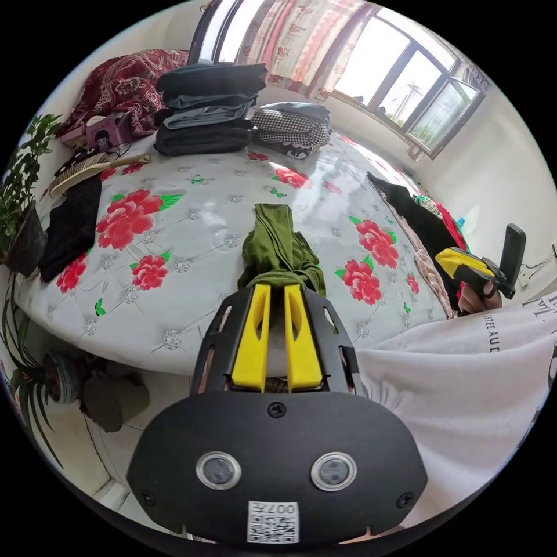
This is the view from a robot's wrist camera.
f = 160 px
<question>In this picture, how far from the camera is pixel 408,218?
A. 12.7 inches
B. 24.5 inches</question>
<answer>B</answer>
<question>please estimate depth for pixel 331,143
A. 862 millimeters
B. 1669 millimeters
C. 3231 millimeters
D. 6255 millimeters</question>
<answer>A</answer>
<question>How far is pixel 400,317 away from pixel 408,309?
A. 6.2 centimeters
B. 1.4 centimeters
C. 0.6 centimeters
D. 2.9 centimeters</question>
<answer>A</answer>
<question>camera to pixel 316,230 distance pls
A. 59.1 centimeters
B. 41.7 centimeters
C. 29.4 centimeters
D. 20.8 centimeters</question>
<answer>B</answer>
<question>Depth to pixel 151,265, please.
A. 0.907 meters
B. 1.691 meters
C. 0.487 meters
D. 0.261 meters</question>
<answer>D</answer>
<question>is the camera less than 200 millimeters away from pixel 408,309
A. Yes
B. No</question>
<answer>B</answer>
